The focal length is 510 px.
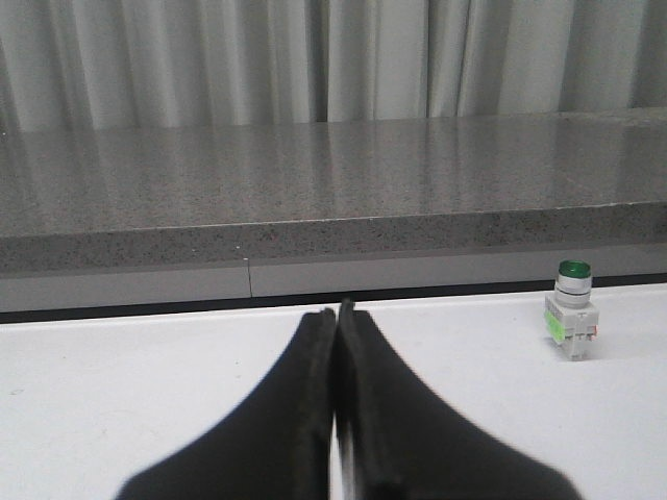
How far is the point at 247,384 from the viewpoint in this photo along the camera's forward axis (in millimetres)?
427

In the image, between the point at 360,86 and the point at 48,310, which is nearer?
the point at 48,310

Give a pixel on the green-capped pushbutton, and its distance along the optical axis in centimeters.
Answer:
(570, 325), 42.3 centimeters

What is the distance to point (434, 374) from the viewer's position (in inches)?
16.84

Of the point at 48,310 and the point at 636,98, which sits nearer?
the point at 48,310

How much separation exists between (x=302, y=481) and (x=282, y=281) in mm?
492

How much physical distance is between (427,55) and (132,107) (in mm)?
624

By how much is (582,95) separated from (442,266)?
2.707 feet

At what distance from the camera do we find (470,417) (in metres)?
0.38

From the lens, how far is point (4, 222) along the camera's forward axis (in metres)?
0.55

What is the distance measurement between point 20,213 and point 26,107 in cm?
59.0

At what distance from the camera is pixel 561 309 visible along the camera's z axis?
0.43m

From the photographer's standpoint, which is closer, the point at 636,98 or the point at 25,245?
the point at 25,245

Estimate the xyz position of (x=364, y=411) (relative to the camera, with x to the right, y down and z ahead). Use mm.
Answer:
(4, 28, 77)

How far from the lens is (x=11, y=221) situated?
0.55 m

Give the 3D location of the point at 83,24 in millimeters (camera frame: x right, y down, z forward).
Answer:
(-479, -387, 985)

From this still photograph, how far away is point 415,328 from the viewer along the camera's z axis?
493mm

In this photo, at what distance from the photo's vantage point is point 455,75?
1.07m
